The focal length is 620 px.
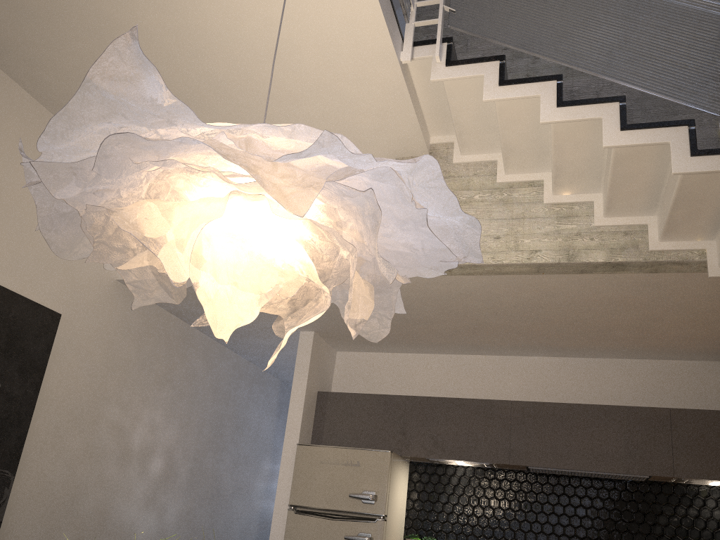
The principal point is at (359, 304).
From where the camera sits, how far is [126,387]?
5.05 meters

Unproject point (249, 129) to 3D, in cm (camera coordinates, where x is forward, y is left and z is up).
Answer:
(145, 26, 41)

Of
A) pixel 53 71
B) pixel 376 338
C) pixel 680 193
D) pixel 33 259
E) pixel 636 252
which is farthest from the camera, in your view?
pixel 33 259

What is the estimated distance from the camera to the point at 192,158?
4.73 feet

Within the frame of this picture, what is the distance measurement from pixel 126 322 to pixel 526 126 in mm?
3420

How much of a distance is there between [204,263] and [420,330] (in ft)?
13.2

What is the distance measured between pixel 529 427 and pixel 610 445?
2.04 feet

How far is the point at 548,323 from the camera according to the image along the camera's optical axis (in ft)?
15.7

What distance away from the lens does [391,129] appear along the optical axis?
13.3 feet

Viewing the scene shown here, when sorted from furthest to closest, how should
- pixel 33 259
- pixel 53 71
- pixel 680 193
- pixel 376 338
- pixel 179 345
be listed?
pixel 179 345
pixel 33 259
pixel 53 71
pixel 680 193
pixel 376 338

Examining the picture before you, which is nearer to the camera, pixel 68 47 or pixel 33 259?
pixel 68 47

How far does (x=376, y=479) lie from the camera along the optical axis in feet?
16.3

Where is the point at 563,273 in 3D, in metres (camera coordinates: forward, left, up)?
(3.88, -1.27, 0.19)

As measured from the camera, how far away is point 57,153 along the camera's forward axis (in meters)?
1.43

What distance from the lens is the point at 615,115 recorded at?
3.04 meters

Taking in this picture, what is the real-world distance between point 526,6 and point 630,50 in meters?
0.63

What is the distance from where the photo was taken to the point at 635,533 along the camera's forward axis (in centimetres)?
491

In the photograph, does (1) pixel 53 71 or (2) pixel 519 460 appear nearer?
(1) pixel 53 71

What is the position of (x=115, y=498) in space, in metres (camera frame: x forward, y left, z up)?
(4.93, 1.93, -1.54)

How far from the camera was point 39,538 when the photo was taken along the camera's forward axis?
13.8ft

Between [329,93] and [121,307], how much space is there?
248 cm

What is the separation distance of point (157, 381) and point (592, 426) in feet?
12.0

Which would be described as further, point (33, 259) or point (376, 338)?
point (33, 259)
